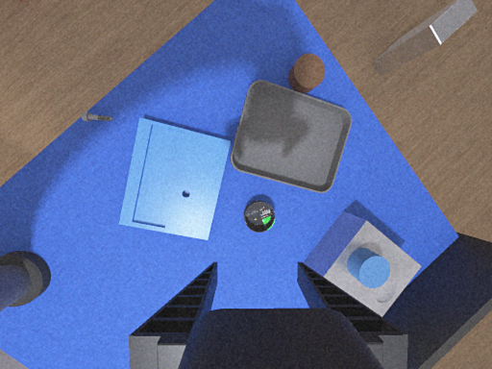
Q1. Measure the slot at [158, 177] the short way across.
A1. 2.2 inches

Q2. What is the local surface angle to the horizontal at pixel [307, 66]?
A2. 0°

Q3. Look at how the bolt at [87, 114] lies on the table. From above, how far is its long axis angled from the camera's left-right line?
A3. 4°

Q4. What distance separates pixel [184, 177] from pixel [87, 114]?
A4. 7.1 inches

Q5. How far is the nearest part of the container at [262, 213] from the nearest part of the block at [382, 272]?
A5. 4.4 inches

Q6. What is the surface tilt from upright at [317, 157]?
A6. 90°

